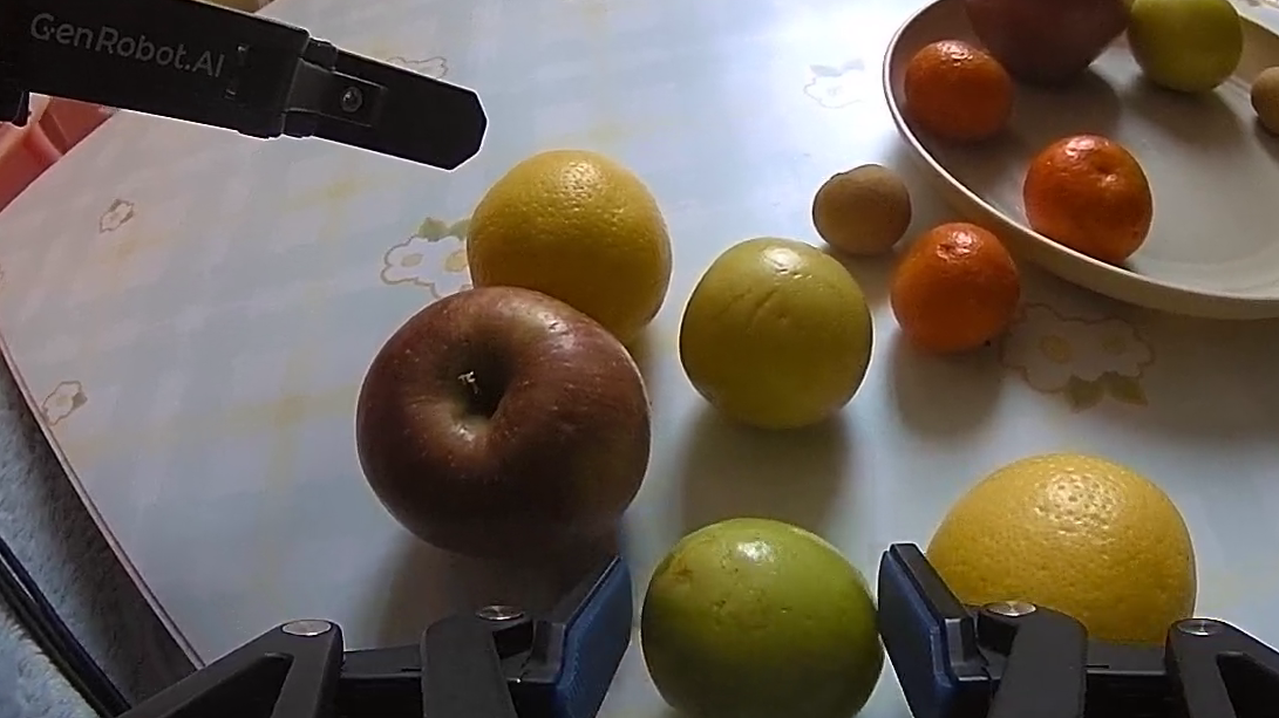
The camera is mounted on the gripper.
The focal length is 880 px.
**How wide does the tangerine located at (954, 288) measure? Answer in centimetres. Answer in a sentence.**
The width of the tangerine located at (954, 288) is 3.5 cm.

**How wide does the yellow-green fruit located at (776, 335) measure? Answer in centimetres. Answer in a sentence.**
The width of the yellow-green fruit located at (776, 335) is 4.6 cm.

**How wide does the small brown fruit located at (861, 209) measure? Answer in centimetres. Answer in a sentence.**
The width of the small brown fruit located at (861, 209) is 3.0 cm.

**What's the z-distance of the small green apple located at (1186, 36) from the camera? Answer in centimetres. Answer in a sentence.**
The camera sees the small green apple located at (1186, 36) at a depth of 29.2 cm.

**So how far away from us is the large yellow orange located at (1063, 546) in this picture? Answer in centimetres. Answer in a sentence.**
The large yellow orange located at (1063, 546) lies at roughly 15.3 cm from the camera.

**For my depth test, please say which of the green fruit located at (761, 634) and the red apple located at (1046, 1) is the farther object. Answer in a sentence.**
Between the green fruit located at (761, 634) and the red apple located at (1046, 1), the one lying at greater depth is the red apple.

